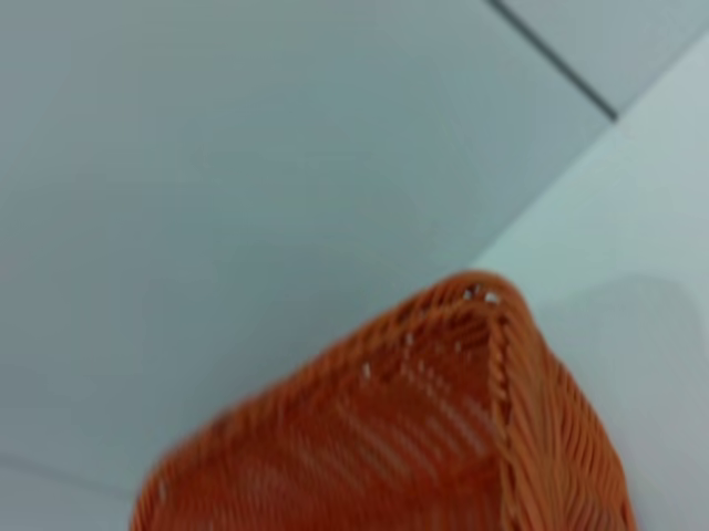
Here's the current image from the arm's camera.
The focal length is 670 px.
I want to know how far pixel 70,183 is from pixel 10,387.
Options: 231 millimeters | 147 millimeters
147 millimeters
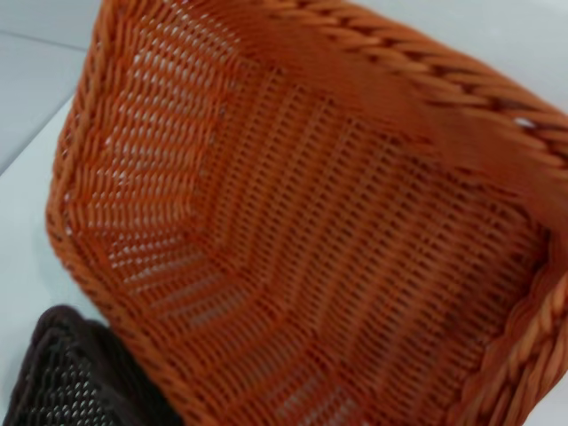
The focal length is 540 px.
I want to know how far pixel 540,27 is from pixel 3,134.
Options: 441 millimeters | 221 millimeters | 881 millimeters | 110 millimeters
441 millimeters
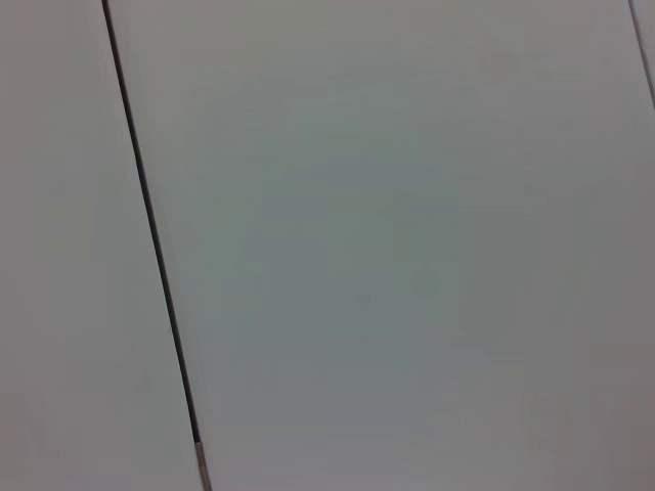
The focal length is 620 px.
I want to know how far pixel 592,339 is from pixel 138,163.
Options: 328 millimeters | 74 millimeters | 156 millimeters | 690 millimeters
328 millimeters
